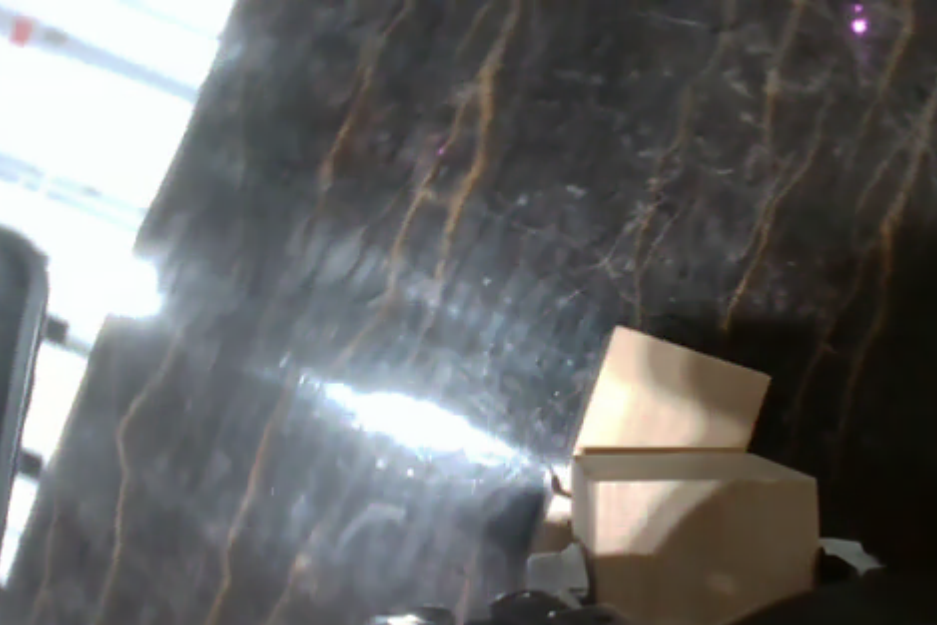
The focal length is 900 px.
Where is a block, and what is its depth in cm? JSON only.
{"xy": [676, 398], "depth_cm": 25.9}
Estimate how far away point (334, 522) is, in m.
0.306
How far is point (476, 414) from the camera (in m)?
0.308
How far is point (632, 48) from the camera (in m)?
0.312
